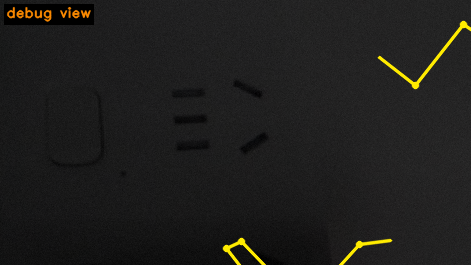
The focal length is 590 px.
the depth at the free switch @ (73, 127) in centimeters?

approx. 12 centimeters

